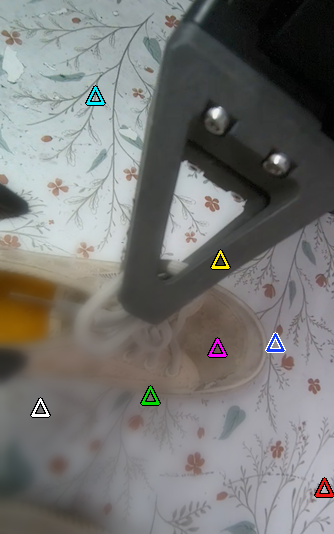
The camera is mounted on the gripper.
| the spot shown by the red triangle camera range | 27.2cm |
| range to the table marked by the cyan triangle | 27.6cm |
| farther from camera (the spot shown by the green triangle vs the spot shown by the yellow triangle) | the spot shown by the green triangle |
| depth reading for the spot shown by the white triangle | 20.0cm |
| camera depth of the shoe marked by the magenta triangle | 20.7cm |
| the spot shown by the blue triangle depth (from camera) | 29.0cm |
